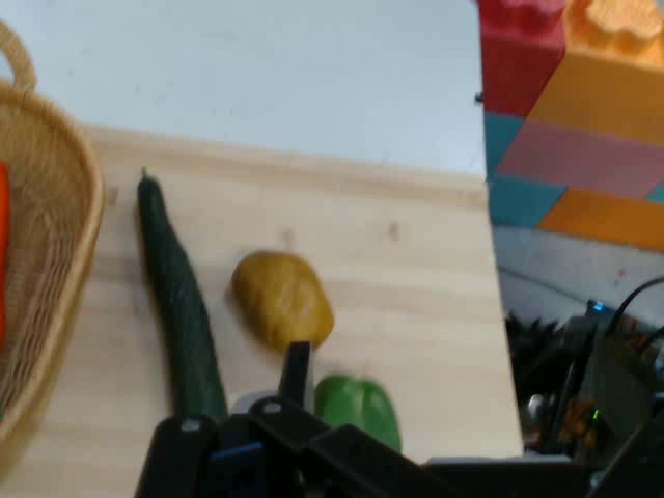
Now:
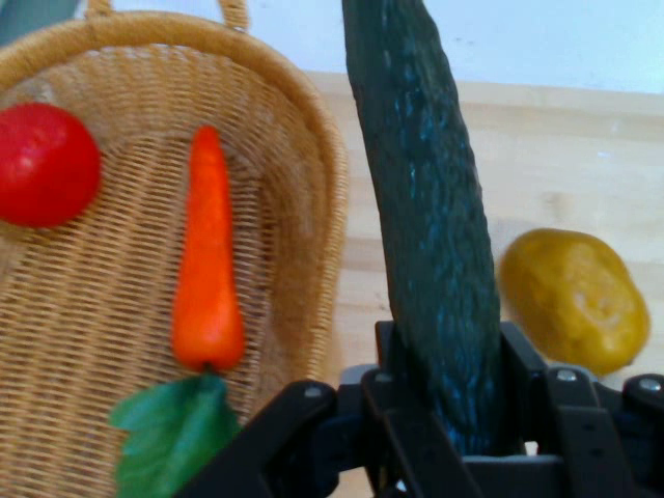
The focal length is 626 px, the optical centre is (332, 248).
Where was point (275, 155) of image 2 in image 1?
[56, 188]
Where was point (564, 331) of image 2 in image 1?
[267, 323]
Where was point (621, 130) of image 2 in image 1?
[343, 187]
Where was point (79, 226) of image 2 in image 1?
out of view
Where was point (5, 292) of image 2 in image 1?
out of view
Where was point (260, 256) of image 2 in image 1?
[33, 269]
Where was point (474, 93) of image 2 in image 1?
[236, 153]
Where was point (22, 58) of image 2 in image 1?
out of view
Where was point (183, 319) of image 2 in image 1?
out of view
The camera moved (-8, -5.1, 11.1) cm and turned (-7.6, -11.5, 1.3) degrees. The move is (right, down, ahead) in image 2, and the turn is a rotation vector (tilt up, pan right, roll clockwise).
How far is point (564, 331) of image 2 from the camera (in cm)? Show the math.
Match in image 1: (267, 323)
Lens distortion: small
Corrected for the turn = (267, 323) rotated by (7.6, 11.5, -1.3) degrees = (394, 239)
Shift in x = 394 - 564 = -170 px
Pixels from centre = 394 - 332 = 62 px
Depth = (focal length * move right - pixels from centre * move ahead) / shift = (626 * (-8) - 62 * 11.1) / (-170) = (-5008 - 688.2) / (-170) = -5696.2 / (-170) = 33.5 cm
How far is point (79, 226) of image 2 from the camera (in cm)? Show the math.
Match in image 1: out of view, so can't triangulate
Estimated depth: about 41.8 cm
